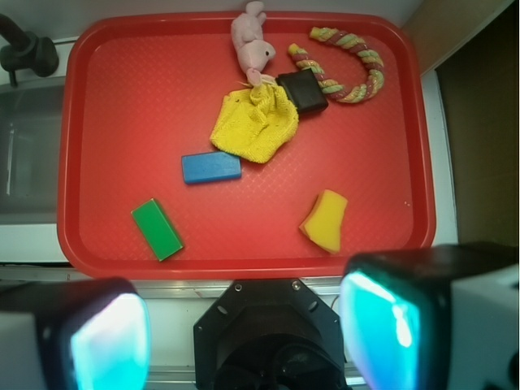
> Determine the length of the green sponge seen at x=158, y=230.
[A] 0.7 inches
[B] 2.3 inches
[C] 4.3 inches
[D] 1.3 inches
[B] 2.3 inches
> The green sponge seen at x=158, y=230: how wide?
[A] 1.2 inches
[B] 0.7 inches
[A] 1.2 inches
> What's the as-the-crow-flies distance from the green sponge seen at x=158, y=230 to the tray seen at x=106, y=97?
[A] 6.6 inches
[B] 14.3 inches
[A] 6.6 inches
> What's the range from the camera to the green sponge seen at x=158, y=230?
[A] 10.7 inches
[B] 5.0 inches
[A] 10.7 inches
